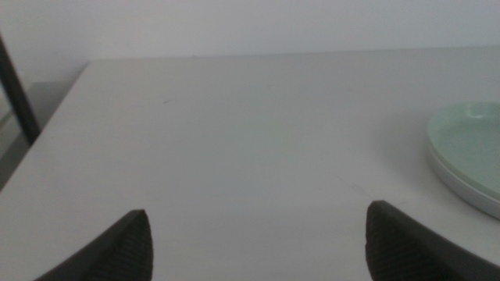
[request] In 3D, how far are the fingertips from the dark pole?
[1] 38 cm
[2] 24 cm
[3] 61 cm
[4] 15 cm
[reply] [1] 38 cm
